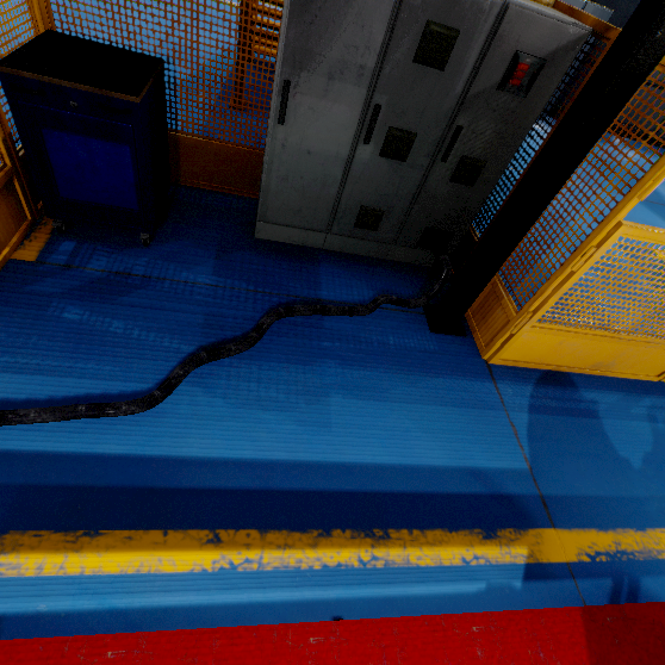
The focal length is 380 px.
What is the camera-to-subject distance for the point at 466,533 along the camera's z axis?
2441 mm

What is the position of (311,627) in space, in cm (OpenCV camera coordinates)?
(-8, 110, 142)

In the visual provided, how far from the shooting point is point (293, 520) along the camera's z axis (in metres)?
2.21

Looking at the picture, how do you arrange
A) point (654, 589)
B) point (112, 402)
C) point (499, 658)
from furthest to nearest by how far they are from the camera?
1. point (654, 589)
2. point (112, 402)
3. point (499, 658)

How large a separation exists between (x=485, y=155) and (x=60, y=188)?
11.3 feet

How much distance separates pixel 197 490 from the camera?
218cm

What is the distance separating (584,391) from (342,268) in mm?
2545

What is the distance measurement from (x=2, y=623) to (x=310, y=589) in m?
1.38

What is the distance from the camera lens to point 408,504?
246cm

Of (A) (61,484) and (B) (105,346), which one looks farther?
(B) (105,346)

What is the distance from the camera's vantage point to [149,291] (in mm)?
3008

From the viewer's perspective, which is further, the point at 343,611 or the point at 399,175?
the point at 399,175

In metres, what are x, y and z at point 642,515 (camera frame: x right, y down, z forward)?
(2.30, 1.36, 2.89)

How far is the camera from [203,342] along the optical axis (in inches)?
112

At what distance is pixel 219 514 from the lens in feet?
6.99

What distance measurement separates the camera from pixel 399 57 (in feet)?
8.87

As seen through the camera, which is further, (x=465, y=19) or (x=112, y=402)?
(x=465, y=19)

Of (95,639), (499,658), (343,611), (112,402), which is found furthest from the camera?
(112,402)

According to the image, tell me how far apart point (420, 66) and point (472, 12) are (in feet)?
1.36

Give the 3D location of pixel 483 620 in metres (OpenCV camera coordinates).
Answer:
(0.62, 1.19, 1.59)

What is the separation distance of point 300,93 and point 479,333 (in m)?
2.54

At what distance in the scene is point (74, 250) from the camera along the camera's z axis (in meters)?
3.07

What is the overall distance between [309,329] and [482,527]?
1873mm
